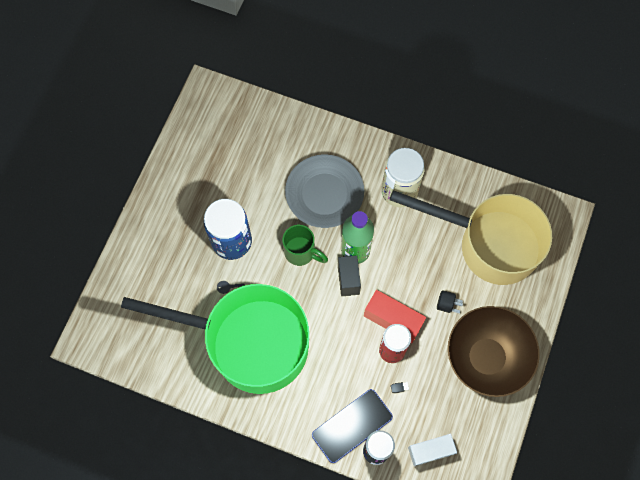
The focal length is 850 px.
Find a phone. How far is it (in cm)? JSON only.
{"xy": [352, 426], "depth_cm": 167.1}
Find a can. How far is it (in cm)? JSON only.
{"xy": [378, 447], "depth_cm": 153.5}
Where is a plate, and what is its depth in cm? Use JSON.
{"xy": [324, 191], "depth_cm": 183.4}
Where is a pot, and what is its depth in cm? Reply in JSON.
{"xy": [496, 235], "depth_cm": 180.1}
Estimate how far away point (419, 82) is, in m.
2.791
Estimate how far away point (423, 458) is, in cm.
161.6
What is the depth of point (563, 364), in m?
2.493
